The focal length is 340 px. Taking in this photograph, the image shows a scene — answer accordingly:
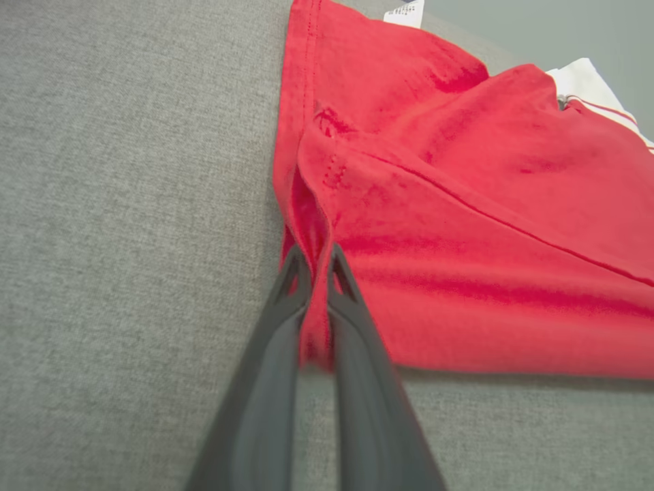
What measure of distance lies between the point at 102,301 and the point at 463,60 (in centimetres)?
25.6

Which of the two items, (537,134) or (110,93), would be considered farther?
(537,134)

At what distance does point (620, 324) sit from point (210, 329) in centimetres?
19.0

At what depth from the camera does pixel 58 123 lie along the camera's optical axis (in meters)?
0.116

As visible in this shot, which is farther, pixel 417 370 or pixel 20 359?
pixel 417 370

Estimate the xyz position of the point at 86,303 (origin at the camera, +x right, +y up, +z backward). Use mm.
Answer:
(-74, -18, -97)

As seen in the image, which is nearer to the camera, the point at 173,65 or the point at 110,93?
the point at 110,93

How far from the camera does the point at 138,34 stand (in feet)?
0.503

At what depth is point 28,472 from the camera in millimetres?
80

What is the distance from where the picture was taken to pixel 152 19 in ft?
0.532

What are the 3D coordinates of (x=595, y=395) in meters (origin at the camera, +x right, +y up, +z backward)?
(0.124, -0.070, -0.158)

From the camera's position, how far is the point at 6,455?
79mm

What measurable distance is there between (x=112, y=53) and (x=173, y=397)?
0.150 m

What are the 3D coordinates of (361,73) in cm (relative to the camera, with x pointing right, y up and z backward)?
(2.1, 10.2, -19.4)

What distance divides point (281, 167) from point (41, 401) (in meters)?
0.110

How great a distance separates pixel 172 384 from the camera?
3.90 inches

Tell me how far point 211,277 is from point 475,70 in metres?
0.229

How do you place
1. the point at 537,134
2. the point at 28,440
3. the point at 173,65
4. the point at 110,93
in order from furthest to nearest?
the point at 537,134
the point at 173,65
the point at 110,93
the point at 28,440

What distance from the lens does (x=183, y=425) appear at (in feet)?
0.318

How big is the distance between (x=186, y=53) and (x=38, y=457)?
0.172 meters

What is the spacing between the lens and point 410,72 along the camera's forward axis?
0.209 meters

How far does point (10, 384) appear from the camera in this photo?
0.276ft

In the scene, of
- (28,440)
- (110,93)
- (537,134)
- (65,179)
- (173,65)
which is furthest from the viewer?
(537,134)
